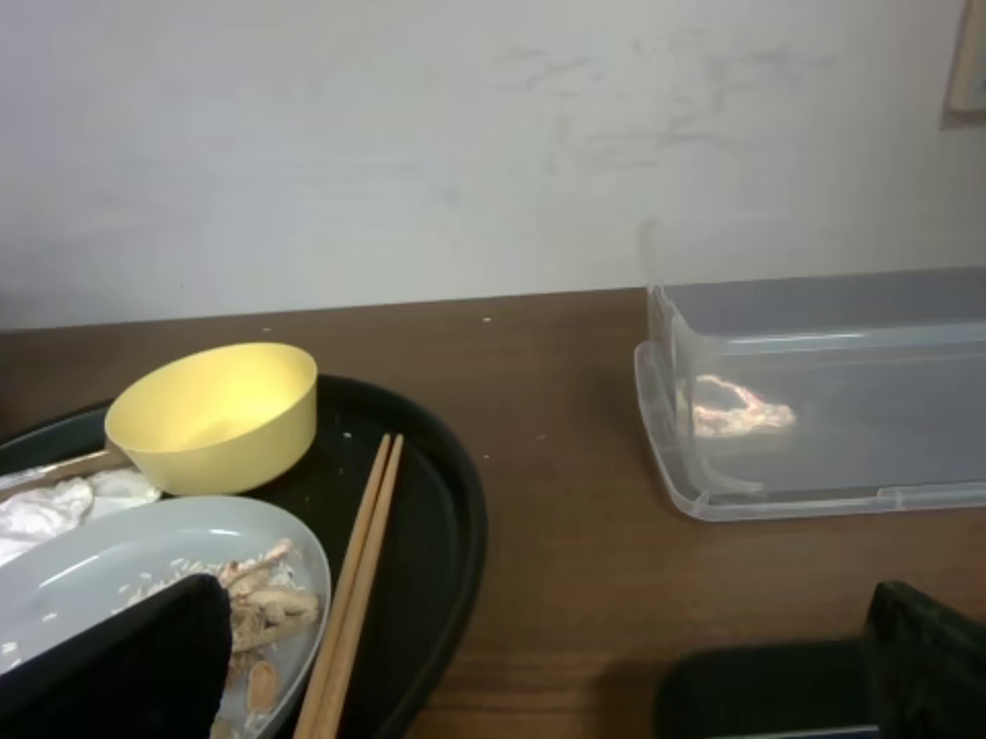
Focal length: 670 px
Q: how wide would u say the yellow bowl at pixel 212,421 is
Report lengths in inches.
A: Approx. 4.6 in
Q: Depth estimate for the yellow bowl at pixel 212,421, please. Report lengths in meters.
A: Approx. 0.438 m
